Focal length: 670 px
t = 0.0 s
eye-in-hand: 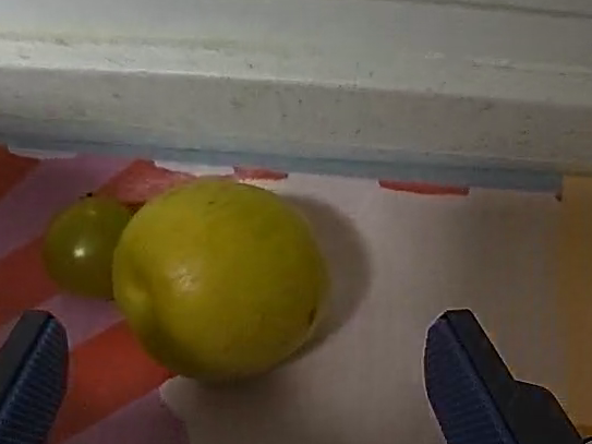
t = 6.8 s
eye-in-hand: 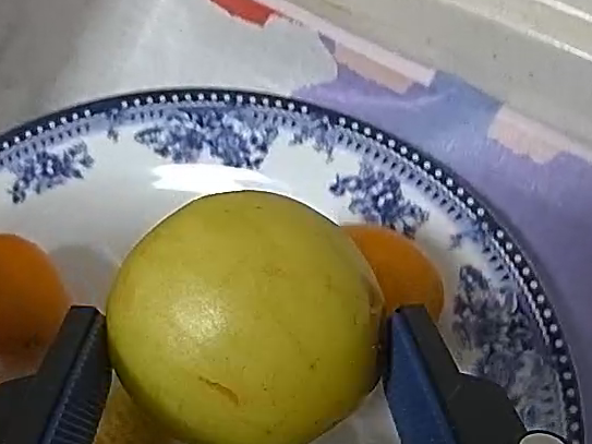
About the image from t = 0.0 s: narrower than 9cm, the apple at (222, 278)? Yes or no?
Yes.
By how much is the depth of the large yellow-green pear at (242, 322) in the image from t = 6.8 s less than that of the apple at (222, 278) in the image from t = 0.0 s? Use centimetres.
4
